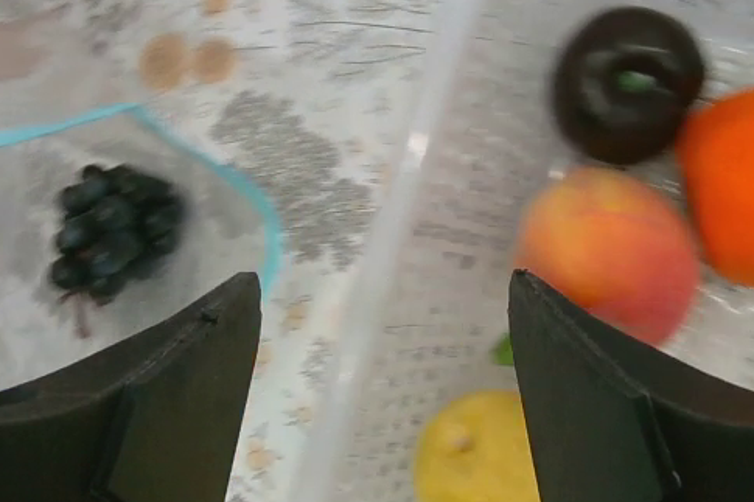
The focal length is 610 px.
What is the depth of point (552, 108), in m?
0.26
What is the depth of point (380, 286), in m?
0.22
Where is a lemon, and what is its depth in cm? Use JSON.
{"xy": [476, 485], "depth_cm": 22.6}
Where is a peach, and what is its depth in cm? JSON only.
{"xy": [603, 240], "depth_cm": 21.6}
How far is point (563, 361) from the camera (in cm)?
10.2
